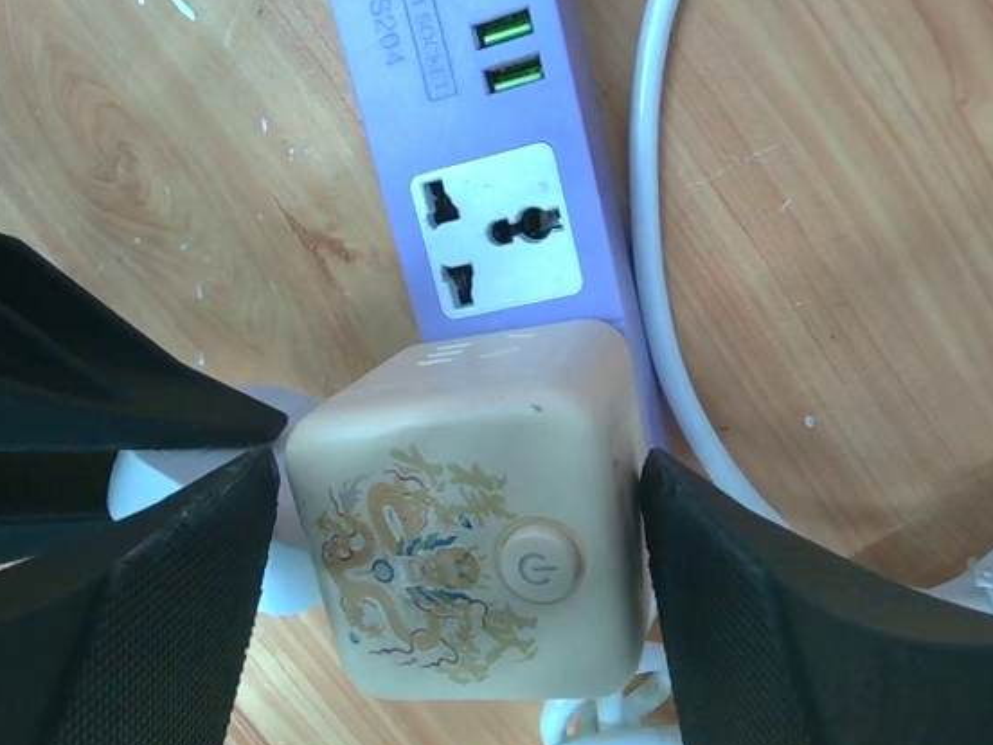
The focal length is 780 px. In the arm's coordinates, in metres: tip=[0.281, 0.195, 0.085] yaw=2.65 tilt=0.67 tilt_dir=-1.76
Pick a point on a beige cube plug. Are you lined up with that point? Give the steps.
Beige cube plug: pixel (465, 461)
Where the gripper would land if lowered vertically: (456, 464)
Error right in the picture ≈ 0.007 m
Error up in the picture ≈ 0.010 m
Picture right, in the arm's axes = (cos(yaw), sin(yaw)) = (cos(2.65), sin(2.65)) = (-0.882, 0.472)
Picture up, in the arm's axes = (-sin(yaw), cos(yaw)) = (-0.472, -0.882)
Move = error right * picture right + error up * picture up = 0.007 * (-0.882, 0.472) + 0.010 * (-0.472, -0.882) = (-0.011, -0.006) m
New position = tip + move = (0.281, 0.195) + (-0.011, -0.006) = (0.270, 0.189) m
Length of the move = sqrt((-0.011)^2 + (-0.006)^2) = 0.013 m
Lined up (within 0.02 m)? 0.013 < 0.02, so yes
